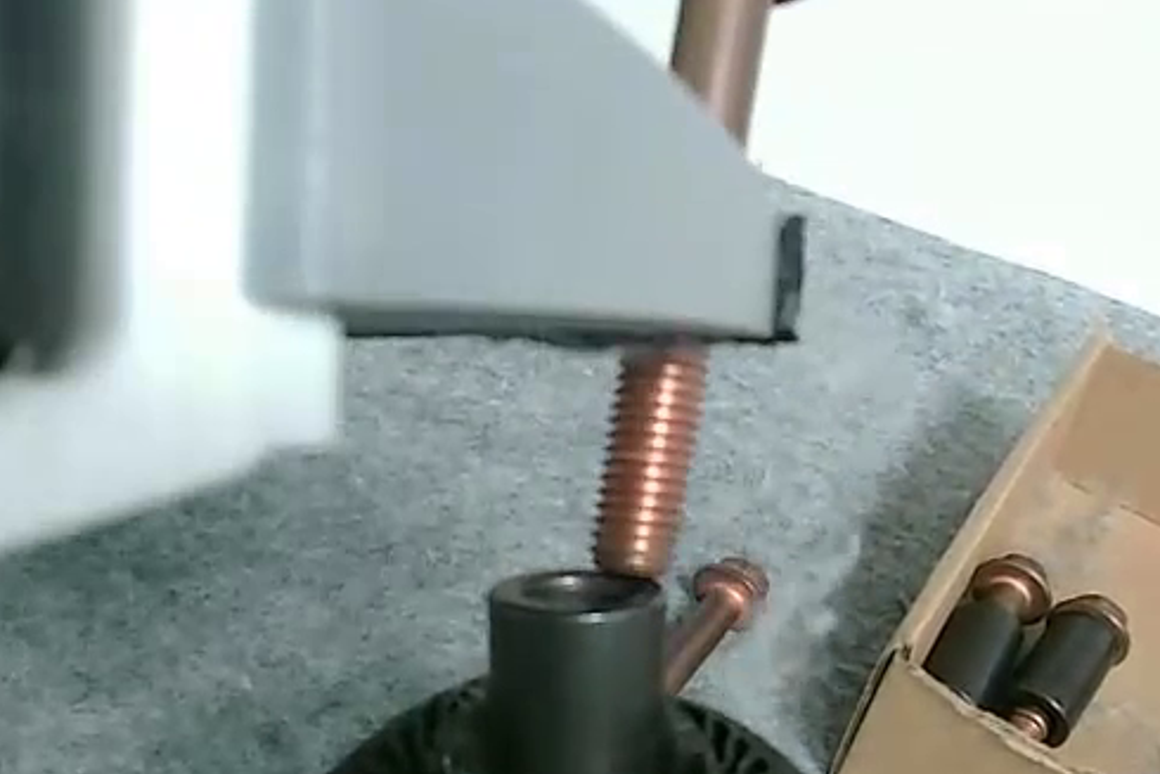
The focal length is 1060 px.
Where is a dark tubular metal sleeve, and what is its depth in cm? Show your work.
Position in the image: (576, 718)
Opposite edges: (488, 756), (671, 756)
Span in pixels = 671 - 488 = 183 px
True span ≈ 1.9 cm
Depth = focal length · true span / span in pixels = 1060 · 1.9 / 183 = 11.0 cm
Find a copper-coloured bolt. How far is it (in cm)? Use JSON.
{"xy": [730, 588], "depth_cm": 26.6}
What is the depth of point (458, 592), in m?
0.264
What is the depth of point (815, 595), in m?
0.287
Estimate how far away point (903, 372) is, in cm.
38.7
